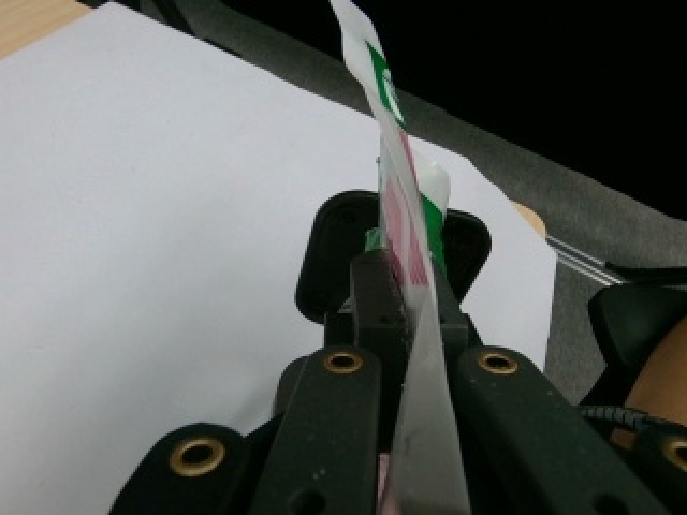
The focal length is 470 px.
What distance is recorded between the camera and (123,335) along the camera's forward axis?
287 millimetres

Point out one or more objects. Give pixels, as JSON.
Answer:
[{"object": "bag", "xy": [408, 183]}]

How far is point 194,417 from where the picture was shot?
0.884 feet

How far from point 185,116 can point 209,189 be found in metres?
0.086

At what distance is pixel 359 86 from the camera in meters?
1.471

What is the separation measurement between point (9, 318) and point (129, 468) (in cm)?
11.8

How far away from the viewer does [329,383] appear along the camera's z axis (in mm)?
69

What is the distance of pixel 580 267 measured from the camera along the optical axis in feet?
4.369

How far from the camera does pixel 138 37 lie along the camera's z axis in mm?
453

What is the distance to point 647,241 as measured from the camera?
1.483 meters

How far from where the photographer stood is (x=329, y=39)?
1.408 metres

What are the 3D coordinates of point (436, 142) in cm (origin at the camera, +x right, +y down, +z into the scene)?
(29.1, -35.9, 145.1)

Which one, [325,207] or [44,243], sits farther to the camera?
[44,243]

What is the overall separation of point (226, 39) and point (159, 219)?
1.321m

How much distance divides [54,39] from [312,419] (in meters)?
0.496

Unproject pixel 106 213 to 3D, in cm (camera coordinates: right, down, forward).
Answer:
(-16.9, -3.1, 33.3)

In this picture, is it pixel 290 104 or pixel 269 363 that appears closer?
pixel 269 363

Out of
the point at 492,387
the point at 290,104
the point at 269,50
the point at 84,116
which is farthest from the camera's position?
the point at 269,50
